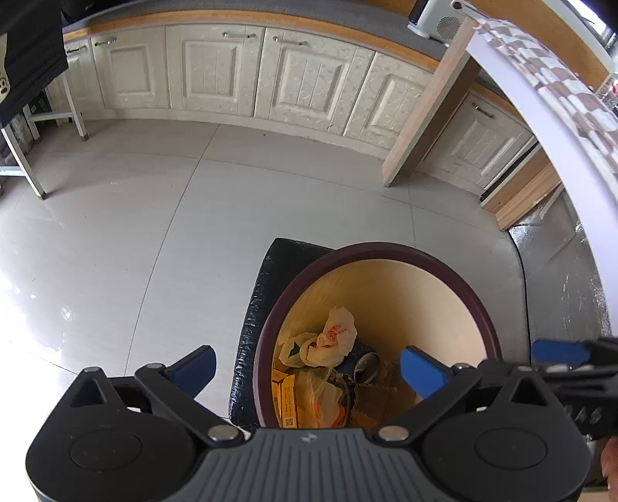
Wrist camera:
Need depth of point (279, 76) from the camera. I need it in inches.
30.3 inches.

Give me the depth of point (127, 314). I need it in inches.
25.4 inches.

Please tell me whether point (468, 81) or point (94, 199) is farther from the camera.
Point (94, 199).

For this image, determine the depth of point (371, 399). I need it in inches.
13.6 inches.

Please tell me whether point (306, 287) or point (255, 98) is farther from the camera.
Point (255, 98).

Please estimate how far point (127, 314) lies from point (371, 399). I need it in inches.
25.0 inches.

